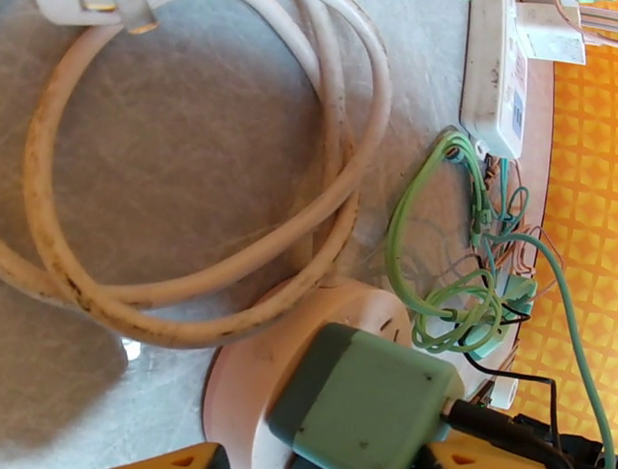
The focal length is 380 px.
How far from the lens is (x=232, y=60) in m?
0.106

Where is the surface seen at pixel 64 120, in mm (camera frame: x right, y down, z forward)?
(-59, -29, 75)

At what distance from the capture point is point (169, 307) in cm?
10.7

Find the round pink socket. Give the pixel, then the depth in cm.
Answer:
(244,396), 11.0 cm

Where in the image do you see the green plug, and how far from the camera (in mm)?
(362, 410), 93 mm

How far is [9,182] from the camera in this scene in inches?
2.63

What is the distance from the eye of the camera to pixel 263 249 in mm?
118

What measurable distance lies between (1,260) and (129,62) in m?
0.059

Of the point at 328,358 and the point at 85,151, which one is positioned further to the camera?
the point at 328,358

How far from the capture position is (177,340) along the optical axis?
0.084 m

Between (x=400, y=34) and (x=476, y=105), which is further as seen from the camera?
(x=476, y=105)

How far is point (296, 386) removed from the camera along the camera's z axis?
107mm

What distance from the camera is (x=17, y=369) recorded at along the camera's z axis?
72 millimetres

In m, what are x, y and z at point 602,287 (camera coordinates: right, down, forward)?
(0.579, 0.091, 0.572)

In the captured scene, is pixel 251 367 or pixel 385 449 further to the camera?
pixel 251 367

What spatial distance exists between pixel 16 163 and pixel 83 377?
0.203 ft

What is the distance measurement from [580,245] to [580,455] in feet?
2.131

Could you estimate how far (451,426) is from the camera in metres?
0.087

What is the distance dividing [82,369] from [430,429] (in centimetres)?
9.7

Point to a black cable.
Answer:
(493, 427)

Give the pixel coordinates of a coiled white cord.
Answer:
(69, 275)
